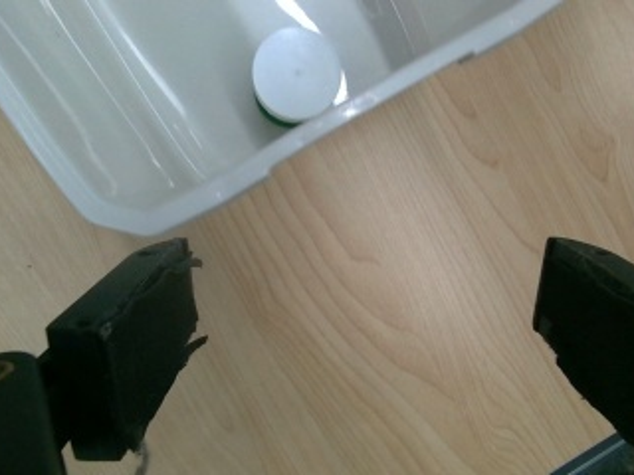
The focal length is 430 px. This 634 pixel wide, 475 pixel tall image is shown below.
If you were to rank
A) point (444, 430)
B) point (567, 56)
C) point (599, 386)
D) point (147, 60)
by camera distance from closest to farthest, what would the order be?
point (599, 386), point (147, 60), point (567, 56), point (444, 430)

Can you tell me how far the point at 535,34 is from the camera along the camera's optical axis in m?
0.25

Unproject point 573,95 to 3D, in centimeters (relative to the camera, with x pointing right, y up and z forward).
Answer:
(16.0, 8.8, 26.1)

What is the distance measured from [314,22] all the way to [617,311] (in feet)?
0.73

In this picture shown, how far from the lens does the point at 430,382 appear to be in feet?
0.91

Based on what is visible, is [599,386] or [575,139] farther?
[575,139]

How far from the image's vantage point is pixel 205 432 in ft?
0.88

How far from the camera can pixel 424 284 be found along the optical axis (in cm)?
26.9

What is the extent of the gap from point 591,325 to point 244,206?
0.664 ft

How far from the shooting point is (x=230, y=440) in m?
0.27

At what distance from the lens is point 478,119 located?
10.15 inches

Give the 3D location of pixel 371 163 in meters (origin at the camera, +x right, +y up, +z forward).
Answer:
(0.033, 0.044, 0.256)

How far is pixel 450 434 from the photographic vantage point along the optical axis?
28.4cm

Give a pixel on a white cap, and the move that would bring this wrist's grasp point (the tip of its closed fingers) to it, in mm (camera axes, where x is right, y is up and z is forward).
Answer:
(298, 72), offset (-21, 80, 79)

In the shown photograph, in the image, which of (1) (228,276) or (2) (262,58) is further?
(1) (228,276)

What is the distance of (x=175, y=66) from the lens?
9.38 inches

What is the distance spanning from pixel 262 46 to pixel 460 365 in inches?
8.78

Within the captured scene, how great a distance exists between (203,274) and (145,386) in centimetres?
18.6
